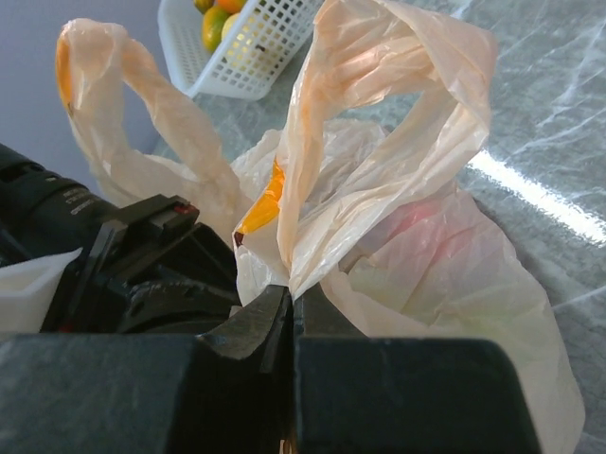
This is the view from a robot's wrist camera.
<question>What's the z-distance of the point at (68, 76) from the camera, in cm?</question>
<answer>about 17.5 centimetres</answer>
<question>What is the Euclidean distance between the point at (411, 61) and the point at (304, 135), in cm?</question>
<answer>about 4.9 centimetres</answer>
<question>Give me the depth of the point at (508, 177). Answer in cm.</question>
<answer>about 27.0 centimetres</answer>
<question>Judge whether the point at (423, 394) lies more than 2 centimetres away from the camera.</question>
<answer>yes</answer>
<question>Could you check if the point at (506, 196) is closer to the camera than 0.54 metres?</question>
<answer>yes</answer>
